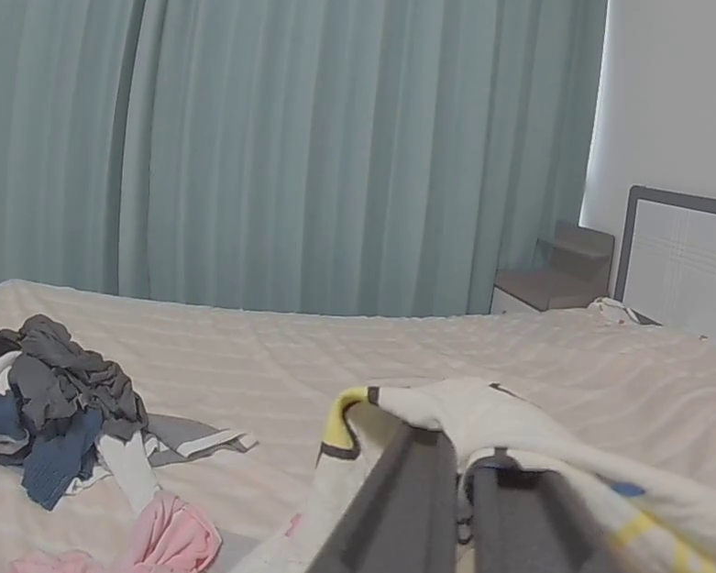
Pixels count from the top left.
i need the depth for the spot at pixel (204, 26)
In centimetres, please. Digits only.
138.6
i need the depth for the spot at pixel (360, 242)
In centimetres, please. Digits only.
164.4
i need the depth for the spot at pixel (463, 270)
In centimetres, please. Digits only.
176.0
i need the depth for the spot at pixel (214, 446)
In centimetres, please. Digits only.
79.5
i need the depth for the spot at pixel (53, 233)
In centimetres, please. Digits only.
153.3
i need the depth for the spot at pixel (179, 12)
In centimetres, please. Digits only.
136.5
